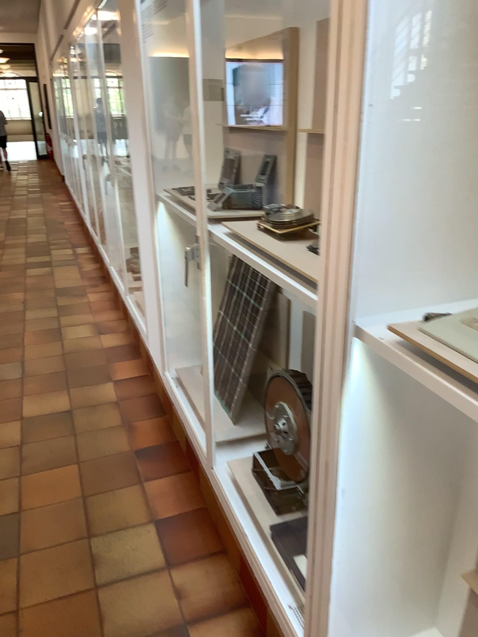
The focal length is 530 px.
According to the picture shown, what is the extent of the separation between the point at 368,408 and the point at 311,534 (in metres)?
0.35

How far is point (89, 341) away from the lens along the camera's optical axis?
373 centimetres

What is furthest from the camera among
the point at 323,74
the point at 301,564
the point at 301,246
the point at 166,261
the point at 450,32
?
the point at 166,261

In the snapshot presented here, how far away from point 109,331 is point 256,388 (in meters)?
1.70

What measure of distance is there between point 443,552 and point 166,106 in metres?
2.18

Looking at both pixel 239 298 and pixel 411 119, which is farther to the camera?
pixel 239 298

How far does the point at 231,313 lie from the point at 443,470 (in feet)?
4.58

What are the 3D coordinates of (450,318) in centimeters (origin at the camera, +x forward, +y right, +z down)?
(94, 38, 1)

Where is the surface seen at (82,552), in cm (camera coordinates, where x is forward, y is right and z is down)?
(197, -58, 89)

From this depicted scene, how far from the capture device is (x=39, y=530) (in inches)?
81.7

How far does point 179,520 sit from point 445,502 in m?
1.16

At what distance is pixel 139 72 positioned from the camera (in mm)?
2559

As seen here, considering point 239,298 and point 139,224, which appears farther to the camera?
point 139,224

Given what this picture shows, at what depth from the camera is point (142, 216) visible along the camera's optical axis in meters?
2.88

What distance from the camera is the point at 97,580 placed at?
185cm

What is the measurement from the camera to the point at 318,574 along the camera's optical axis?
1265 mm

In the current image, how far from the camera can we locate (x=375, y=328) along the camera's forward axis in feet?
3.29

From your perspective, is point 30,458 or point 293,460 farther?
point 30,458

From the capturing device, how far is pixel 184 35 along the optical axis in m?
2.36

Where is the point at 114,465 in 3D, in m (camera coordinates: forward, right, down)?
(2.45, -0.57, 0.71)

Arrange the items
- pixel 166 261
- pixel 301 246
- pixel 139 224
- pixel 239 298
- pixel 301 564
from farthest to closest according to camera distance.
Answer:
1. pixel 139 224
2. pixel 166 261
3. pixel 239 298
4. pixel 301 564
5. pixel 301 246

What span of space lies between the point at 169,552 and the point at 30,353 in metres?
2.05

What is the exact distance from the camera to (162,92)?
256 cm
